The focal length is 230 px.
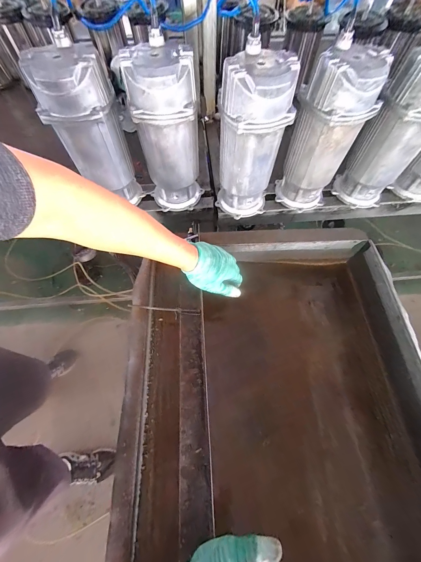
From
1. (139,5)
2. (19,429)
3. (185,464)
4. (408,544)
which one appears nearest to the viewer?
(185,464)

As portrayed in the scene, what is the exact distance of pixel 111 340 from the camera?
132.2cm

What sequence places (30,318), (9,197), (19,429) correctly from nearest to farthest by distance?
(9,197), (19,429), (30,318)

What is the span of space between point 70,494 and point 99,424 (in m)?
0.258

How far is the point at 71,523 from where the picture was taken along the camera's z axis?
3.153ft

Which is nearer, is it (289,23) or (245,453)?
(245,453)

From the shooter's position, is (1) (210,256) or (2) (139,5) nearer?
(1) (210,256)

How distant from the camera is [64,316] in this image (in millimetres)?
1349

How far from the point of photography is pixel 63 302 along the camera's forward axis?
1196 mm

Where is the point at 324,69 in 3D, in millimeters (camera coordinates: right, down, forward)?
(196, -364, 401)

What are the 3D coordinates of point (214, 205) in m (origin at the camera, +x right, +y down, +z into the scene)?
(0.011, -0.203, 0.630)

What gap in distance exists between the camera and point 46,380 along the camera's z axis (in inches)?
32.21

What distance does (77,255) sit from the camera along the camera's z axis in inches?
56.97

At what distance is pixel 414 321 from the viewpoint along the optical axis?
141.2 cm

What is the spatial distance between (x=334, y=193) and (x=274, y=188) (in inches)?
6.64

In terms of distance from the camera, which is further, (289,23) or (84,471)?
(84,471)

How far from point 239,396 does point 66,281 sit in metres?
1.346

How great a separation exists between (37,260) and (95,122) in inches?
56.88

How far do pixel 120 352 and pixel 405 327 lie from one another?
126.0cm

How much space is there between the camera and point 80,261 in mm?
1428

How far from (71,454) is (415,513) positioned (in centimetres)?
119.9

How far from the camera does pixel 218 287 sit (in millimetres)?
471

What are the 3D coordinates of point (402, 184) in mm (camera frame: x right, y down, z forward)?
(530, -265, 645)
